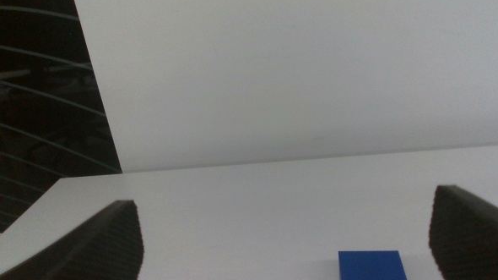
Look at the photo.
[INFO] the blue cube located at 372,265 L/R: right
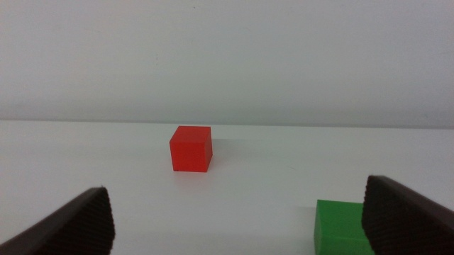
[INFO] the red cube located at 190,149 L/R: left
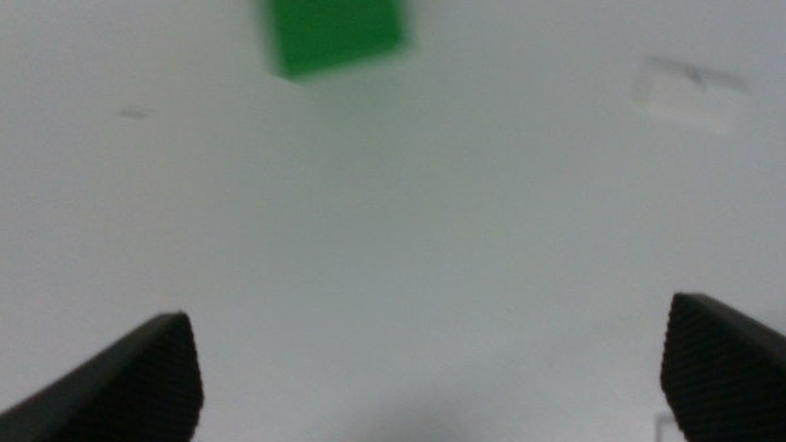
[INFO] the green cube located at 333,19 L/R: left
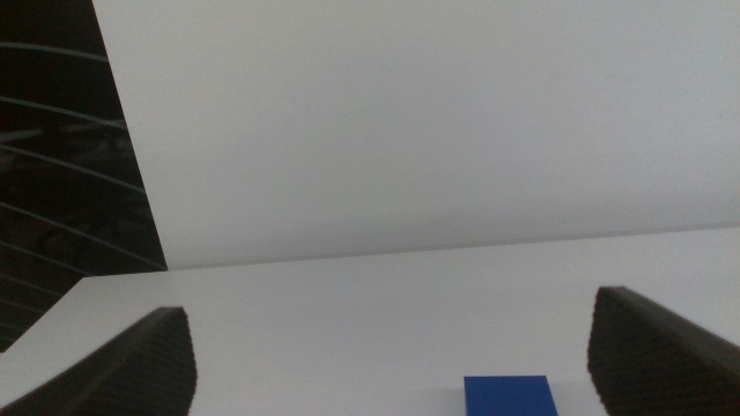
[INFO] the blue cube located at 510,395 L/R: right
